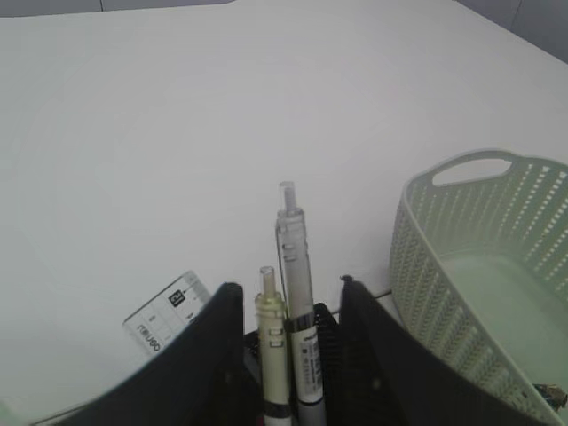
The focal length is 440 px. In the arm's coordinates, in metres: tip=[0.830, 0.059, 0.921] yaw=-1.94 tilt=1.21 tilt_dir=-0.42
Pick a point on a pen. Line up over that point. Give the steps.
Pen: pixel (306, 404)
Going straight down, the gripper lands at: (268, 414)
Gap right in the image ~ 0.014 m
Gap up in the image ~ 0.004 m
Image right, in the arm's axes = (cos(yaw), sin(yaw)) = (cos(-1.94), sin(-1.94)) = (-0.361, -0.933)
Image up, in the arm's axes = (-sin(yaw), cos(yaw)) = (0.933, -0.361)
Move = gap right * image right + gap up * image up = 0.014 * (-0.361, -0.933) + 0.004 * (0.933, -0.361) = (-0.001, -0.015) m
New position = tip + move = (0.830, 0.059) + (-0.001, -0.015) = (0.829, 0.044) m
Length of the move = sqrt((-0.001)**2 + (-0.015)**2) = 0.015 m
Lined up already (within 0.02 m)? 0.015 < 0.02, so yes
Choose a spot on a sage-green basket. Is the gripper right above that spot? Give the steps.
Sage-green basket: pixel (480, 248)
Going straight down, the gripper lands at: (268, 414)
Gap right in the image ~ 0.178 m
Gap up in the image ~ 0.173 m
Image right, in the arm's axes = (cos(yaw), sin(yaw)) = (cos(-1.94), sin(-1.94)) = (-0.361, -0.933)
Image up, in the arm's axes = (-sin(yaw), cos(yaw)) = (0.933, -0.361)
Move = gap right * image right + gap up * image up = 0.178 * (-0.361, -0.933) + 0.173 * (0.933, -0.361) = (0.097, -0.229) m
New position = tip + move = (0.830, 0.059) + (0.097, -0.229) = (0.927, -0.170) m
Length of the move = sqrt(0.097**2 + (-0.229)**2) = 0.249 m
Lined up (within 0.02 m)? 0.249 >= 0.02, so no
